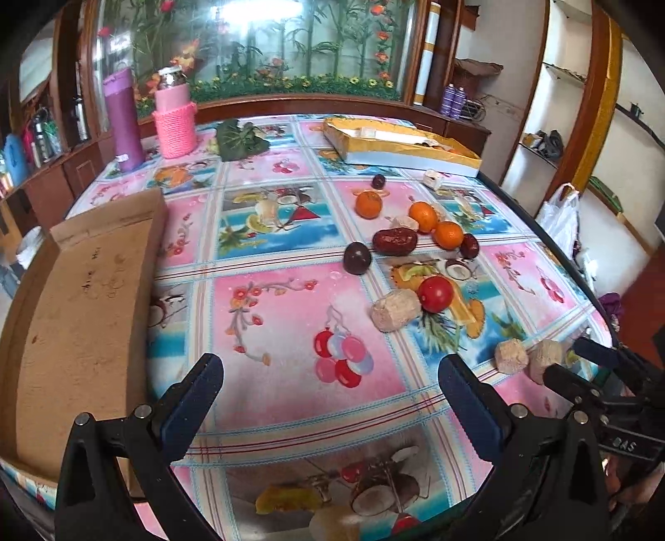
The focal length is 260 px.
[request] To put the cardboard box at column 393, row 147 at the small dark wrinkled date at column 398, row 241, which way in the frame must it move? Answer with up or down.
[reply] down
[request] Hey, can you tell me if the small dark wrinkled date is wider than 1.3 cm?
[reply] Yes.
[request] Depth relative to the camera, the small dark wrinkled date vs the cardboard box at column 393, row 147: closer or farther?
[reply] closer
